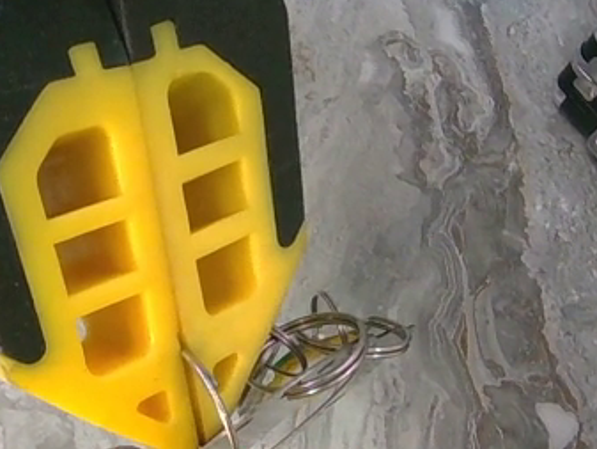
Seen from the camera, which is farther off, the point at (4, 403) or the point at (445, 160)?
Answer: point at (445, 160)
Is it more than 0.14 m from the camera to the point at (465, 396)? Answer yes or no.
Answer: yes
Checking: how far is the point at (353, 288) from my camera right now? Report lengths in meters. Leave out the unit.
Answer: 0.321
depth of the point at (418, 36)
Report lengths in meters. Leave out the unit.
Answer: 0.409
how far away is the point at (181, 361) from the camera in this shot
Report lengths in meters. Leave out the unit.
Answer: 0.100
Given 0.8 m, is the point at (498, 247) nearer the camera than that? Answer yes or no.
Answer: yes
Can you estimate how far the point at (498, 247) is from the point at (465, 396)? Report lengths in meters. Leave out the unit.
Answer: 0.079
